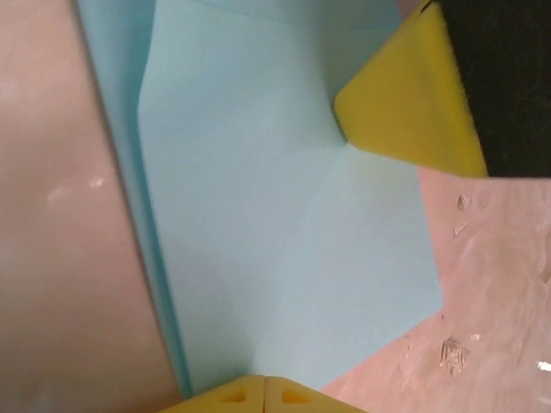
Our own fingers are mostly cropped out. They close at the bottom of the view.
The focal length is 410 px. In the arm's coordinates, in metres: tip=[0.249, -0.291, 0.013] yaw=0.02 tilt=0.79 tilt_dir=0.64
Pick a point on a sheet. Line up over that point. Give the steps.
Sheet: pixel (267, 226)
Going straight down, the gripper lands at: (255, 393)
Offset right in the image ≈ 0.004 m
Offset up in the image ≈ 0.040 m
Image right, in the arm's axes = (cos(yaw), sin(yaw)) = (cos(0.02), sin(0.02)) = (1.000, 0.020)
Image up, in the arm's axes = (-sin(yaw), cos(yaw)) = (-0.020, 1.000)
Move = offset right · image right + offset up · image up = 0.004 · (1.000, 0.020) + 0.040 · (-0.020, 1.000) = (0.003, 0.040) m
New position = tip + move = (0.249, -0.291) + (0.003, 0.040) = (0.252, -0.251) m
Length of the move = √(0.003² + 0.040²) = 0.040 m
Lined up before moving (within 0.02 m)? 0.040 ≥ 0.02, so no
